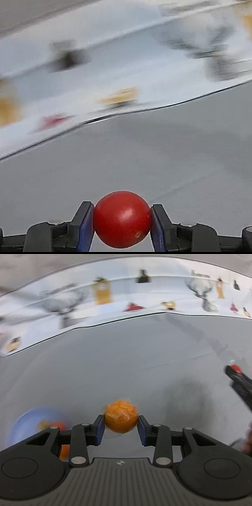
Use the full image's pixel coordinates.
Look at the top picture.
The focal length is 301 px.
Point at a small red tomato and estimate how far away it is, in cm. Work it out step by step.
Location: (121, 219)
Opposite edges: (122, 191), (122, 248)
Apparent span = 248 - 191 = 57 px
Real span: about 2.6 cm
Depth = focal length * real span / apparent span = 301 * 2.6 / 57 = 13.7 cm
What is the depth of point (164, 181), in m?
0.379
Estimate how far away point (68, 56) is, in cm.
57.8
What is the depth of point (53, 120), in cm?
57.0
